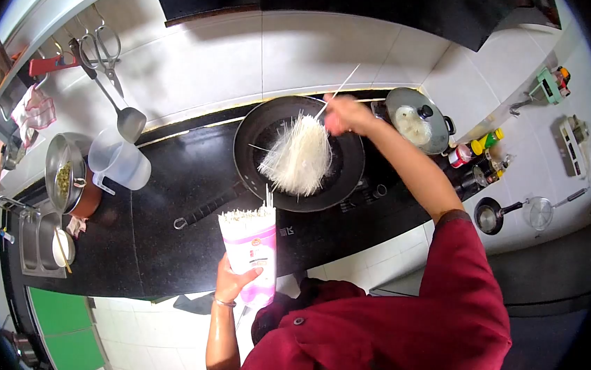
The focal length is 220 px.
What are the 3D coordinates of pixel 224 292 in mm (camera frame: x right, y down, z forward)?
(-134, 206, 355)

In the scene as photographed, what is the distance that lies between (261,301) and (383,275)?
1.183 m

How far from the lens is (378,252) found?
53.23 inches

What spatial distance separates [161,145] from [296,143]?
1.671 ft

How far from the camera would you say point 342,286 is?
55.8 centimetres

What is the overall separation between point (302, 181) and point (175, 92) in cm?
46.6

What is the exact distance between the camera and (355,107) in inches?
14.81

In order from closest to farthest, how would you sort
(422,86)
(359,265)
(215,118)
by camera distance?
(215,118) < (422,86) < (359,265)

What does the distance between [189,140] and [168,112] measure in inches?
5.47

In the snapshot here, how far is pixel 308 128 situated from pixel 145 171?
579mm

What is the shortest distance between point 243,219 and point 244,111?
516 millimetres

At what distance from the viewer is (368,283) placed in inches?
51.32

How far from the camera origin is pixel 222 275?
364 millimetres

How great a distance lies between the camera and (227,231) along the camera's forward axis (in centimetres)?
32.9

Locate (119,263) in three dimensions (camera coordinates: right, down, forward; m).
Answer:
(-0.600, 0.278, 0.511)

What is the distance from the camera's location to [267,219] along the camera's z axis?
0.351m

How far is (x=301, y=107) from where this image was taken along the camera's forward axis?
24.95 inches

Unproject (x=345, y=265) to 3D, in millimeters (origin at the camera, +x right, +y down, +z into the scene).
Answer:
(344, 555, 1376)

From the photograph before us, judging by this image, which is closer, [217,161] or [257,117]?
[257,117]

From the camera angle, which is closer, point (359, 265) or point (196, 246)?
point (196, 246)

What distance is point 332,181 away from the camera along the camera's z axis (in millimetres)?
598

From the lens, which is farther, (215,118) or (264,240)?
(215,118)

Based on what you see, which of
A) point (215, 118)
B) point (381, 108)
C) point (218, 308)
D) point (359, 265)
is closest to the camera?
point (218, 308)
